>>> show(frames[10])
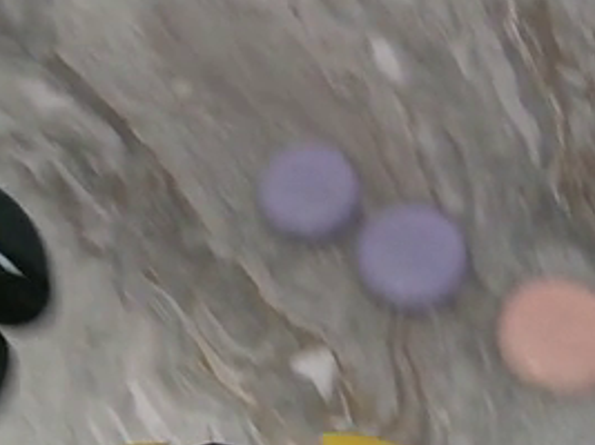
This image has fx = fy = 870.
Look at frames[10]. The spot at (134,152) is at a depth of 464 millimetres.
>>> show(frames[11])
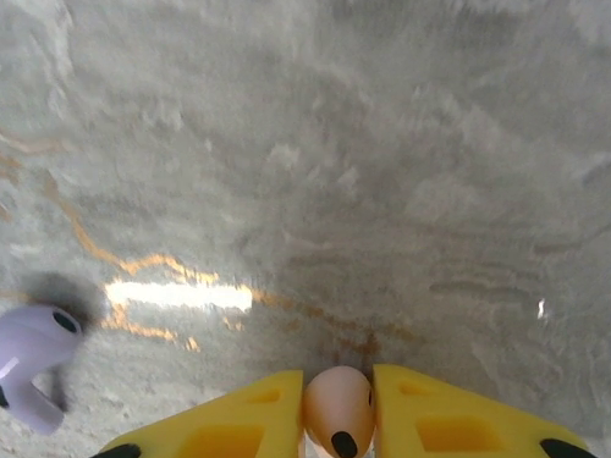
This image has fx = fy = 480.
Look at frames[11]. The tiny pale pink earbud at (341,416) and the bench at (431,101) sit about 57 millimetres from each other.
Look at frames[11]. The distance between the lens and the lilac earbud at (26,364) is 95 millimetres.
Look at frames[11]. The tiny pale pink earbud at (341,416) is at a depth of 86 millimetres.
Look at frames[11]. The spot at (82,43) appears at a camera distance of 82 millimetres.
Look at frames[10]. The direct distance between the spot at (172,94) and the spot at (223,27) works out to 54 millimetres.
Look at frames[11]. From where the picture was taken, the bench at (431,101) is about 75 millimetres away.
